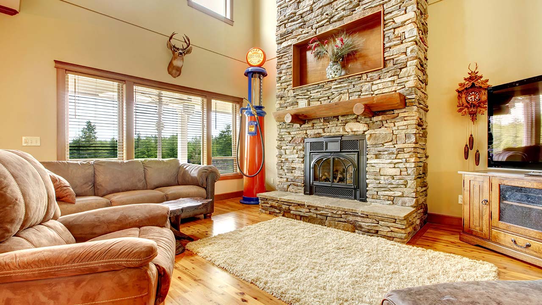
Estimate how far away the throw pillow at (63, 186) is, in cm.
267.0
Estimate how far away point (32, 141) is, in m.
3.219
